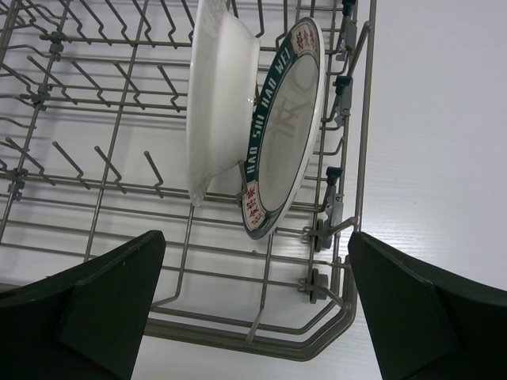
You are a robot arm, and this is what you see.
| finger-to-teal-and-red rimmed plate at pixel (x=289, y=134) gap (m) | 0.123 |
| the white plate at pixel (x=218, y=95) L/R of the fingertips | left |
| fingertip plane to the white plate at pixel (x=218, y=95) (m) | 0.102 |
